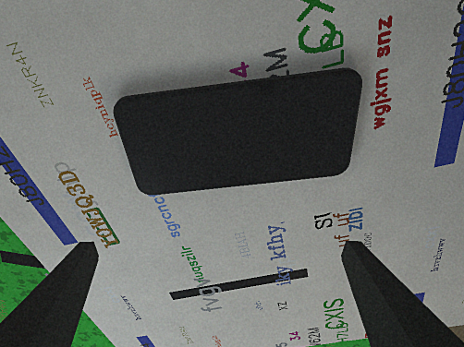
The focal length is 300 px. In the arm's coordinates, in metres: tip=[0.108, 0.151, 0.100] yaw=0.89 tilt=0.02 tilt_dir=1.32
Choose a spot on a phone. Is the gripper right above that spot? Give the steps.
Phone: pixel (241, 131)
Where the gripper would land: (215, 137)
Error right in the image ~ 0.017 m
Error up in the image ~ 0.004 m
Image right, in the arm's axes = (cos(yaw), sin(yaw)) = (cos(0.89), sin(0.89)) = (0.629, 0.777)
Image up, in the arm's axes = (-sin(yaw), cos(yaw)) = (-0.777, 0.629)
Move = error right * image right + error up * image up = 0.017 * (0.629, 0.777) + 0.004 * (-0.777, 0.629) = (0.008, 0.016) m
Goal = tip + move = (0.108, 0.151) + (0.008, 0.016) = (0.116, 0.167) m
Distance to move = sqrt(0.008**2 + 0.016**2) = 0.018 m
Lined up (within 0.02 m)? 0.018 < 0.02, so yes
